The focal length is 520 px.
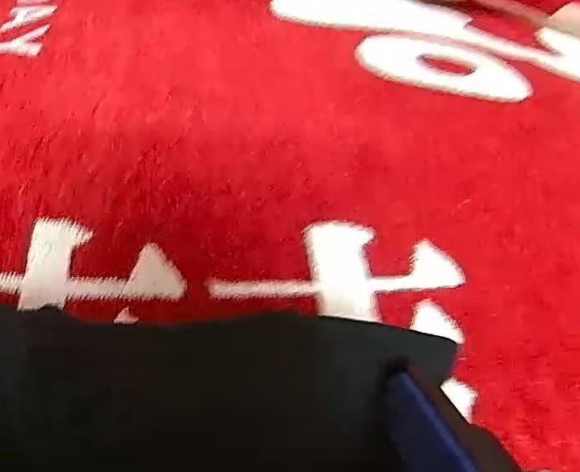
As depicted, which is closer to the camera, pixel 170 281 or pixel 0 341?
pixel 0 341

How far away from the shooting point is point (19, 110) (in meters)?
0.222

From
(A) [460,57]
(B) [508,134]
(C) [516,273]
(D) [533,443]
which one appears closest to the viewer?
(D) [533,443]

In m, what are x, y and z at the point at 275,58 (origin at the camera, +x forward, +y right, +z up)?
(0.274, -0.005, 0.096)

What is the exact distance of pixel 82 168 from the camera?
0.674ft

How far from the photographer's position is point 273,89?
0.256 meters

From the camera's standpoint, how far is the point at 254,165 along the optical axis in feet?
0.723

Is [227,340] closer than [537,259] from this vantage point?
Yes

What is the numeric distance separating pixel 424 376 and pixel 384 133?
15.8 cm

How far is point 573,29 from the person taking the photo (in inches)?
14.28

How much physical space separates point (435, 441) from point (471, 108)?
0.743ft

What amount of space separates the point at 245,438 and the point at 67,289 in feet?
0.309

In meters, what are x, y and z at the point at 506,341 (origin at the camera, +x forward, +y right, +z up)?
(0.188, 0.085, -0.040)

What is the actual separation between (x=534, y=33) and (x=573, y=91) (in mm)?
71

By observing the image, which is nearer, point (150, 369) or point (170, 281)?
point (150, 369)

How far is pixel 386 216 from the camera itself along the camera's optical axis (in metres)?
0.215

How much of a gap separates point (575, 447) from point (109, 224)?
20.1cm

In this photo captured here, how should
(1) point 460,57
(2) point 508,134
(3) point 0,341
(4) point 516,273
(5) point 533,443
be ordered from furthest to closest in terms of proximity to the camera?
(1) point 460,57, (2) point 508,134, (4) point 516,273, (5) point 533,443, (3) point 0,341

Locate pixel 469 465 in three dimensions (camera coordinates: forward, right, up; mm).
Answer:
(83, 34, -40)

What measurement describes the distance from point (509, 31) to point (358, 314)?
29.4cm

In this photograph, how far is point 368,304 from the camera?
0.188m

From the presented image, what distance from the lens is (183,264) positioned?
185mm

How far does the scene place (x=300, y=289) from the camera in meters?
0.187
